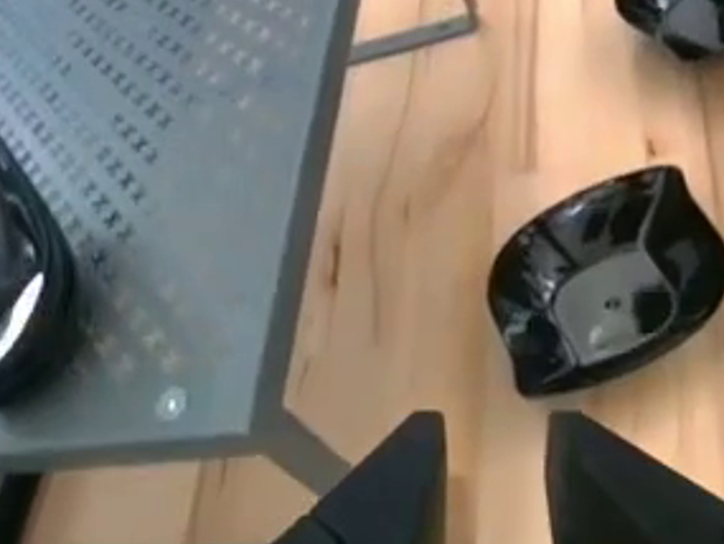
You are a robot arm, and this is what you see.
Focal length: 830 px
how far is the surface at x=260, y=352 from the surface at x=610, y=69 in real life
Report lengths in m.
0.27
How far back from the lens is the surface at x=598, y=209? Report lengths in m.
0.32
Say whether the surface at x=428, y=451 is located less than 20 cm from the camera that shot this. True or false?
True
